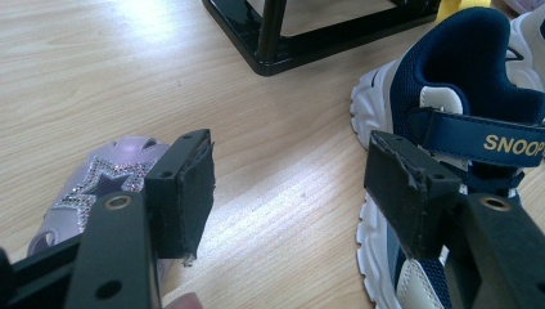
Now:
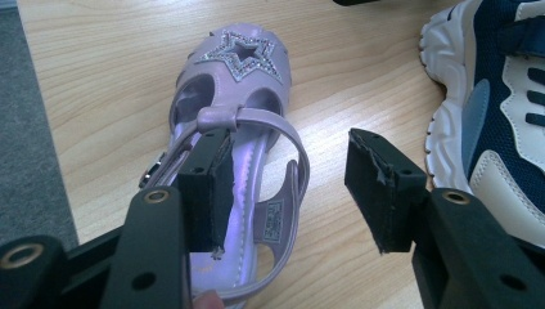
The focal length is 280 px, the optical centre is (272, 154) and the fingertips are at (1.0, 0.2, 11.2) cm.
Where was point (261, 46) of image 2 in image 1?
[132, 176]
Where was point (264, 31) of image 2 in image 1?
[147, 145]
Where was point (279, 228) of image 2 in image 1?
out of view
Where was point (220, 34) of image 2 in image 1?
[90, 162]
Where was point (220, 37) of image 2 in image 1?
[88, 169]
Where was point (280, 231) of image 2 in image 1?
out of view
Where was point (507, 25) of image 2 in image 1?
[414, 109]
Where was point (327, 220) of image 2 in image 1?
out of view
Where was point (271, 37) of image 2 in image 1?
[152, 156]
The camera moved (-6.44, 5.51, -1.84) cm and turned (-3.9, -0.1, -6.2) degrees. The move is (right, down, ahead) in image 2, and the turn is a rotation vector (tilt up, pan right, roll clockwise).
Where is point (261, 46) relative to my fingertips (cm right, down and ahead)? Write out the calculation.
In image 1: (132, 176)
Lens distortion: small
With the camera's turn undone = (132, 176) rotated by (3.9, 0.1, 6.2) degrees = (132, 142)
Parallax in x = 132 - 261 = -129 px
Pixels from centre = 132 - 272 = -140 px
Depth = (focal length · move right - pixels from centre · move ahead) / parallax = (280 · (-6.44) - (-140) · (-1.84)) / (-129) = (-1803.2 - 257.6) / (-129) = -2060.8 / (-129) = 16.0 cm
Right of the camera = (x - centre x) · depth / focal length = (261 - 272) · 16.0 / 280 = -0.6 cm
Down from the camera = (y - centre y) · depth / focal length = (46 - 154) · 16.0 / 280 = -6.2 cm
Offset = (right, down, depth) - fingertips = (-0.6, -6.2, 16.0) - (1.0, 0.2, 11.2) = (-1.6, -6.4, 4.8) cm
Between the fingers? no
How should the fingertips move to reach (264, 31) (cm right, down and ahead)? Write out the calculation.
In image 1: (147, 145)
Lens distortion: small
With the camera's turn undone = (147, 145) rotated by (3.9, 0.1, 6.2) degrees = (150, 112)
Parallax in x = 150 - 264 = -114 px
Pixels from centre = 150 - 272 = -122 px
Depth = (focal length · move right - pixels from centre · move ahead) / parallax = (280 · (-6.44) - (-122) · (-1.84)) / (-114) = (-1803.2 - 224.48) / (-114) = -2027.68 / (-114) = 17.8 cm
Right of the camera = (x - centre x) · depth / focal length = (264 - 272) · 17.8 / 280 = -0.5 cm
Down from the camera = (y - centre y) · depth / focal length = (31 - 154) · 17.8 / 280 = -7.8 cm
Offset = (right, down, depth) - fingertips = (-0.5, -7.8, 17.8) - (1.0, 0.2, 11.2) = (-1.5, -8.0, 6.6) cm
Between the fingers? no
